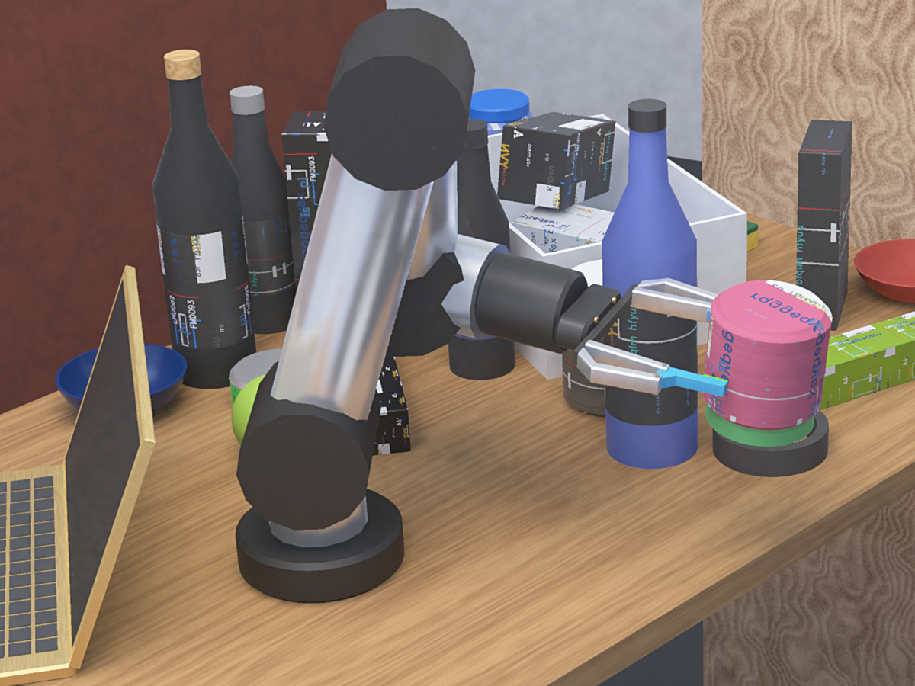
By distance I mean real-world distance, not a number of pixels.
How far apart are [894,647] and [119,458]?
1.302 meters

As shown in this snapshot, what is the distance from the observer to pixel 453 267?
5.323 feet

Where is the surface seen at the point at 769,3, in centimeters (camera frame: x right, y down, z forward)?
(34.2, -37.2, 238.1)

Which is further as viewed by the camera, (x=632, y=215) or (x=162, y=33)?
(x=162, y=33)

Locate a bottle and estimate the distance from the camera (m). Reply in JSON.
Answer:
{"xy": [201, 236], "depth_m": 1.888}

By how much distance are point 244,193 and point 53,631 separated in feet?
1.792

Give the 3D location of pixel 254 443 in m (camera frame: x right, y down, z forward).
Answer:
(-0.147, 0.073, 1.573)

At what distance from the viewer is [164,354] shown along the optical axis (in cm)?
194.8

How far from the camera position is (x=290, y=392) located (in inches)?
62.26

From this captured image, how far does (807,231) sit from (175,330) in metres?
0.575

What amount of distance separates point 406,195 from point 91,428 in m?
0.363

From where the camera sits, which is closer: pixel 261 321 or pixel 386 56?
pixel 386 56

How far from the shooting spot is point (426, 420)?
1877mm

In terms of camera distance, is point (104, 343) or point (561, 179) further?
point (561, 179)

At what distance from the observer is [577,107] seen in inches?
197.88

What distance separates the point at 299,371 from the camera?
5.153 ft

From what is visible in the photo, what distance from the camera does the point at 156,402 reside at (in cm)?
187.8

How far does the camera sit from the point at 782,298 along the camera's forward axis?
5.123ft
